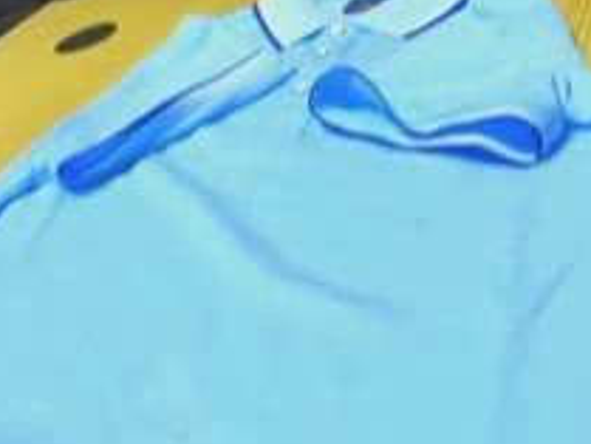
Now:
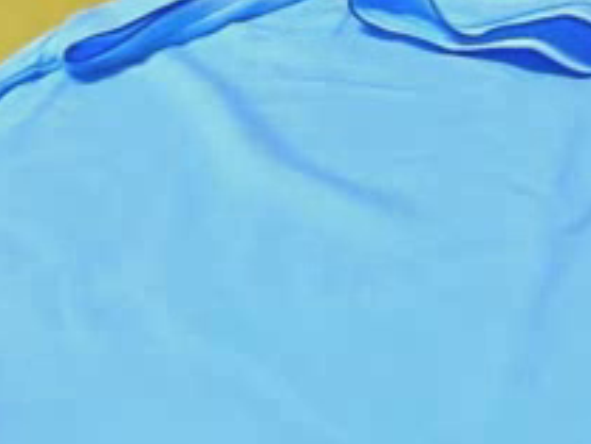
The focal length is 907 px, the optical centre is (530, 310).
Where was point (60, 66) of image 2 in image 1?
[53, 179]
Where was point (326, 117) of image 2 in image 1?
[305, 222]
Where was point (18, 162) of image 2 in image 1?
[34, 279]
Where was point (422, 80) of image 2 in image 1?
[385, 180]
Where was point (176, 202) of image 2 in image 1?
[189, 311]
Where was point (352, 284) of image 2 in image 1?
[352, 379]
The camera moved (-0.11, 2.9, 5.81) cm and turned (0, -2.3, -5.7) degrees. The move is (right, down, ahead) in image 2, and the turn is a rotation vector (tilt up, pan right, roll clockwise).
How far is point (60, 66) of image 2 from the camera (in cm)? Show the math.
In image 1: (53, 179)
Lens distortion: too large to triangulate
Estimated depth ≈ 38.4 cm
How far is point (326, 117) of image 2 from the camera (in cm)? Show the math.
In image 1: (305, 222)
Lens distortion: too large to triangulate
Estimated depth ≈ 32.6 cm
